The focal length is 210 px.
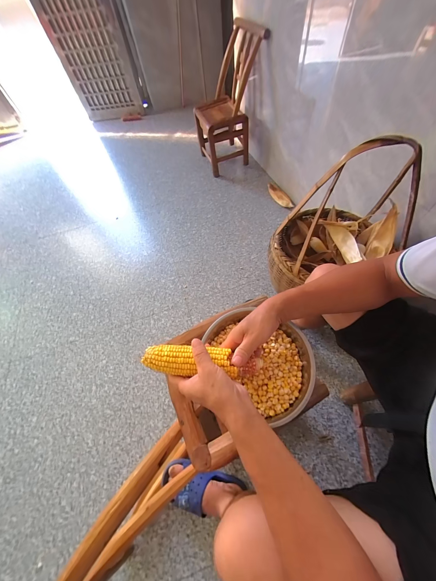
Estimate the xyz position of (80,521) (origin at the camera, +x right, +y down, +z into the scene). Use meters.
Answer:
(-0.398, 0.667, 0.618)

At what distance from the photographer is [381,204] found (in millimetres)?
642

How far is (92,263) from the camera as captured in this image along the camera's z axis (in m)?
1.14

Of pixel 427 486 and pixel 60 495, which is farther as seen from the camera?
pixel 60 495

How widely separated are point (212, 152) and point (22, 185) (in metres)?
1.35

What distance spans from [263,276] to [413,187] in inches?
22.95

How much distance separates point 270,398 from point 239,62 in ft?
5.20

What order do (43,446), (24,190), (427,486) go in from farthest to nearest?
(24,190) → (43,446) → (427,486)

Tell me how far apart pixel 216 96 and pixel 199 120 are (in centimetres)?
15.4

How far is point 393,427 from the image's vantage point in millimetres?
415

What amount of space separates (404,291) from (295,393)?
261 millimetres

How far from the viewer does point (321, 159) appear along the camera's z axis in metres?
0.92

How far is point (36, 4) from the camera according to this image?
4.269ft

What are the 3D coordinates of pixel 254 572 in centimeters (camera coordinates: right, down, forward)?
(4.2, 32.3, 24.6)

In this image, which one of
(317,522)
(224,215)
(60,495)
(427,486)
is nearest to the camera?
(317,522)

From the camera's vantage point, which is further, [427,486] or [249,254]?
[249,254]

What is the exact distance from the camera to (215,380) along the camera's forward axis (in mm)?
314

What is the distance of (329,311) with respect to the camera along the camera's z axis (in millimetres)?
395

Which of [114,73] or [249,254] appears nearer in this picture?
[249,254]

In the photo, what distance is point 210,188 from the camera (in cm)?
137.1

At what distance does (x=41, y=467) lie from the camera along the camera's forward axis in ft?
2.26

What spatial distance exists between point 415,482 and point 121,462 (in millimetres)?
754

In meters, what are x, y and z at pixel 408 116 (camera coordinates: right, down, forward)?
(0.498, -0.456, 0.561)
